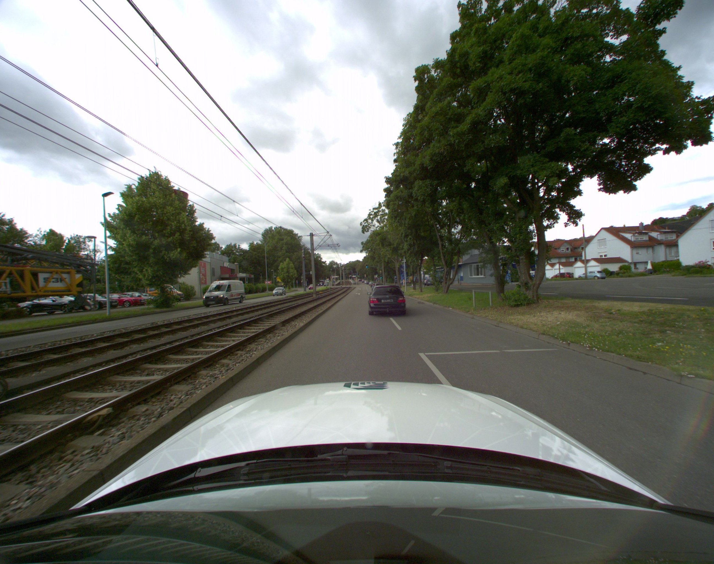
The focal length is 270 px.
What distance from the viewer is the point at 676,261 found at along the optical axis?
4362 centimetres

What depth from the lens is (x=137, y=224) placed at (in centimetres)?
2161

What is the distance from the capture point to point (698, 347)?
15.1 ft

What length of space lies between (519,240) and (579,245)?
77693 mm

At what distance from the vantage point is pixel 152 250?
21241mm

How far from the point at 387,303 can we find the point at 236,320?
650cm

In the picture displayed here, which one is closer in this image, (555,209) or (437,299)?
(555,209)

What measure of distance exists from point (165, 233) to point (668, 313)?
28.3 metres

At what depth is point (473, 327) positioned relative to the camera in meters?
8.74

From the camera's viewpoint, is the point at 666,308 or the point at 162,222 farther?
the point at 162,222

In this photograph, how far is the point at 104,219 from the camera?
21.3 m

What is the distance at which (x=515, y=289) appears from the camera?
1122cm

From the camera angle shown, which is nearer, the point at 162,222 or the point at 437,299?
the point at 437,299

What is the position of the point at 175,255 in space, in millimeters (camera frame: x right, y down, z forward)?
(-14732, -1952, 21118)

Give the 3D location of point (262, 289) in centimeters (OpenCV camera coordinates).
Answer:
(-2500, 231, 6689)

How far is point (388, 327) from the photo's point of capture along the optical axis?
357 inches

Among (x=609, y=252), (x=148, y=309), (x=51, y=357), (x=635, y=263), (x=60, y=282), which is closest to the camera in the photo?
(x=51, y=357)

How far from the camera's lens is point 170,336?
855cm

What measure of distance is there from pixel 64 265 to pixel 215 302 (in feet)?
42.2

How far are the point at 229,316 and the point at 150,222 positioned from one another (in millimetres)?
13912

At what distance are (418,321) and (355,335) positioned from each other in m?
3.46

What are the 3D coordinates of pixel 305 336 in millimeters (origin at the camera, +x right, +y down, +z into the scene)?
(-1677, 1627, 7893)

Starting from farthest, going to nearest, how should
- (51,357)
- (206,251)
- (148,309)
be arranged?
(206,251) > (148,309) > (51,357)
